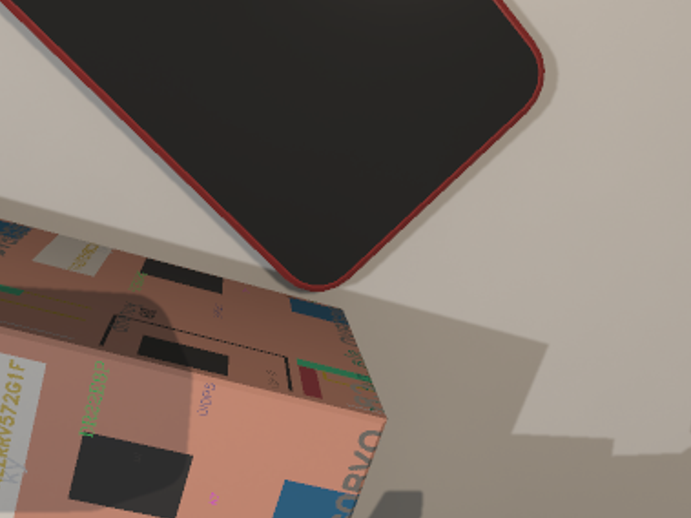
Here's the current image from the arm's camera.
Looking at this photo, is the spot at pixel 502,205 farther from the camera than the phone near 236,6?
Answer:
yes
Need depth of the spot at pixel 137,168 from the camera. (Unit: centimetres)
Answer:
about 16.8 cm
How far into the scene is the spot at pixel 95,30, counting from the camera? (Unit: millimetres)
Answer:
about 152 mm
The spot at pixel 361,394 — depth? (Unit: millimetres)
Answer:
about 133 mm
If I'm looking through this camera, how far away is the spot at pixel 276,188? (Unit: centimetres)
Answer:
about 16.5 cm
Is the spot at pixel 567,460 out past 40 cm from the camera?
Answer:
no
